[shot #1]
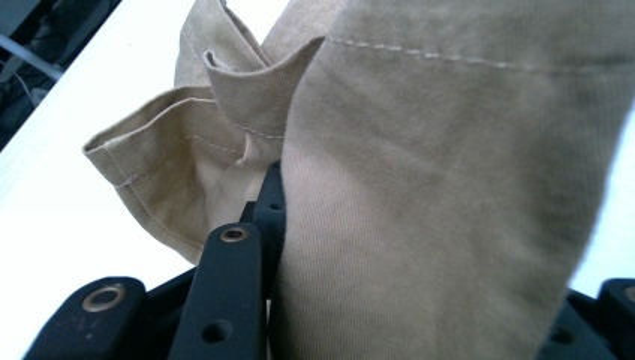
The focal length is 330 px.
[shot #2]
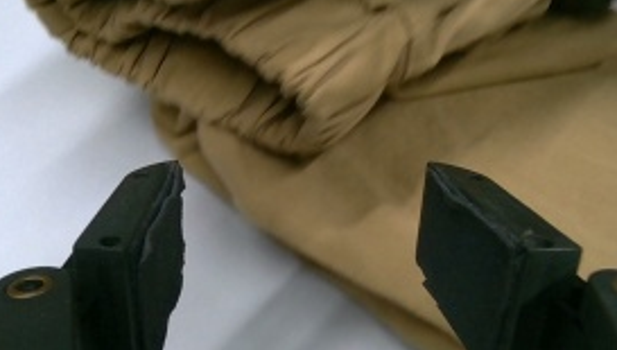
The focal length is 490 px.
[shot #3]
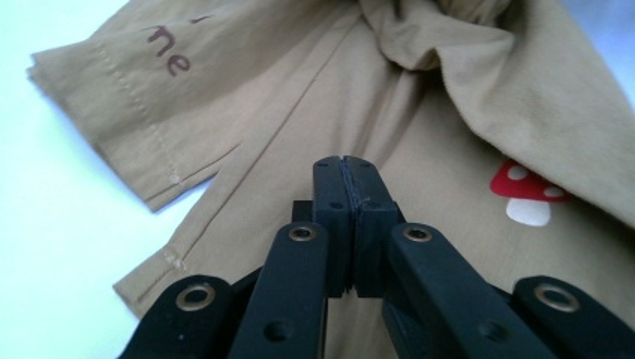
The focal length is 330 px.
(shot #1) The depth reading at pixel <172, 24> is 30.3 cm.
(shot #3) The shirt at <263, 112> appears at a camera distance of 16.1 cm.
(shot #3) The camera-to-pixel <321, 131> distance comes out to 14.9 cm.
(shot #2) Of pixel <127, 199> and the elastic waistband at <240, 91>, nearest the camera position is pixel <127, 199>.
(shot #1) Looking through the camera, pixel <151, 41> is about 30.3 cm away.
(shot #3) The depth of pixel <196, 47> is 14.6 cm.
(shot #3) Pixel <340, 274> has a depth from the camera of 8.3 cm.
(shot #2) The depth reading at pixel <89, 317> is 6.7 cm.
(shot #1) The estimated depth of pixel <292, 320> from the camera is 6.9 cm.
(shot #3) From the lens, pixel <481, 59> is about 15.4 cm away.
